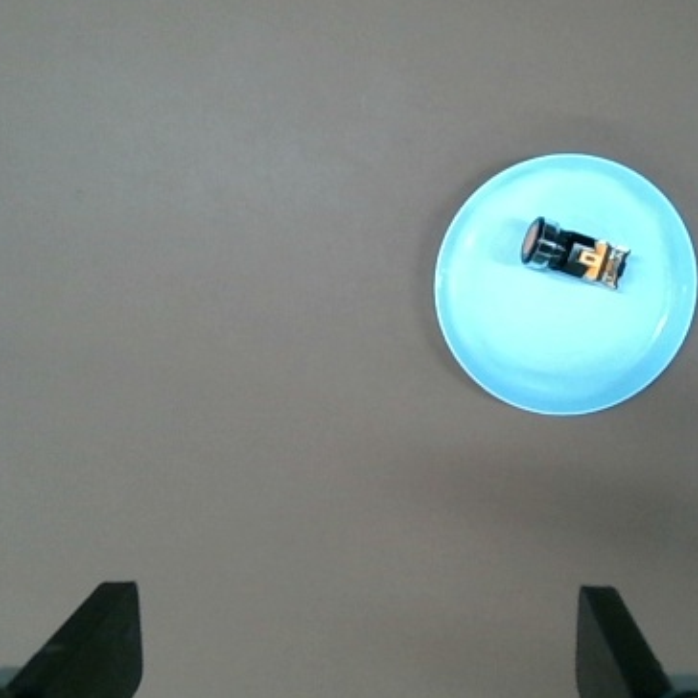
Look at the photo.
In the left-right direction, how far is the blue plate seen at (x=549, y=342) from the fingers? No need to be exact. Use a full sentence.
The lateral shift required before the jaws line up with the blue plate seen at (x=549, y=342) is 12cm right.
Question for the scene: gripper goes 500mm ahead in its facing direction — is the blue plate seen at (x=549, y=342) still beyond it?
no
